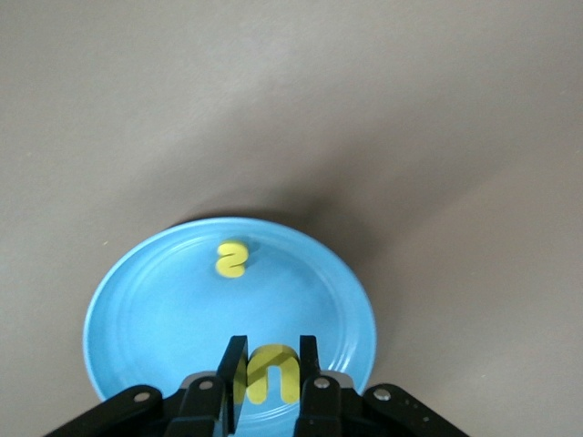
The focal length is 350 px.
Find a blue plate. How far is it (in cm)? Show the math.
Pixel: (165, 314)
Edge pixels: (88, 310), (368, 302)
Size in pixels = √((368 − 88)² + (310 − 302)²) = 280 px
Actual size ≈ 18.2 cm
Distance from the camera = focal length × actual size ÷ size in pixels = 350 × 18.2 ÷ 280 = 22.8 cm
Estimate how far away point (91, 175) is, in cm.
22.2
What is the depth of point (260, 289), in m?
0.248
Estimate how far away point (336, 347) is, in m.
0.262
